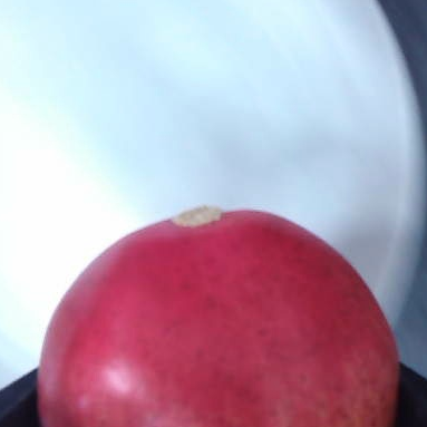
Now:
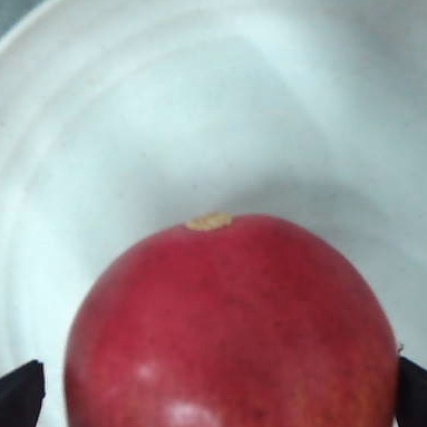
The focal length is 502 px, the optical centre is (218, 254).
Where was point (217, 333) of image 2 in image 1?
moved
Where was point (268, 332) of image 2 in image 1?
moved
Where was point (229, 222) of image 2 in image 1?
moved
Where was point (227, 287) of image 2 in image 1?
moved
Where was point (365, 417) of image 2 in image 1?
moved
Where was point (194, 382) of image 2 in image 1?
moved
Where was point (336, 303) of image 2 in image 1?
moved
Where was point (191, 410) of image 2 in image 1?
moved
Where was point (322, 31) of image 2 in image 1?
out of view
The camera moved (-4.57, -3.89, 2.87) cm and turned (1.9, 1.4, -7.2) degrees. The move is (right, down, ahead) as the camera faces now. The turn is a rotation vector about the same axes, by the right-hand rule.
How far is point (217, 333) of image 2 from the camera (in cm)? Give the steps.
Same point in image 1: it moved, so can't triangulate
Estimated depth ≈ 9.2 cm
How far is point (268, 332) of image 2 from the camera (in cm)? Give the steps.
Same point in image 1: it moved, so can't triangulate
Estimated depth ≈ 9.2 cm
